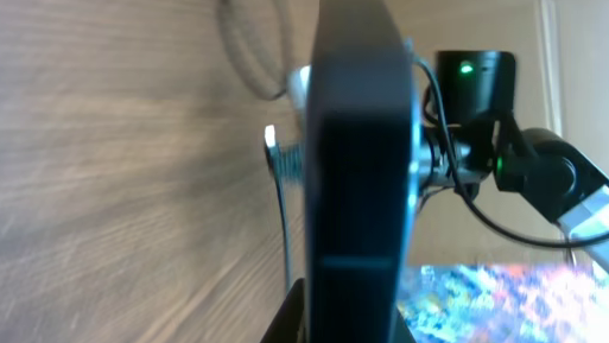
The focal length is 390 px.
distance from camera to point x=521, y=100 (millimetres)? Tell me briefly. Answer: Measured from the camera, point x=521, y=100 is 839 mm away.
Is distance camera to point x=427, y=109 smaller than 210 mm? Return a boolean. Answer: false
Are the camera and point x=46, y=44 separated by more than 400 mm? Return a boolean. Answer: false
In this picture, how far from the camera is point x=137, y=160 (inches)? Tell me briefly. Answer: Point x=137, y=160 sits 11.4 in from the camera.
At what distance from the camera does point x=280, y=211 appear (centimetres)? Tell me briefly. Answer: Point x=280, y=211 appears at a camera distance of 49.7 cm.
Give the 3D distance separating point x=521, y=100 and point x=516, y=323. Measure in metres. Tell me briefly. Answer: The distance of point x=521, y=100 from point x=516, y=323 is about 0.553 m.
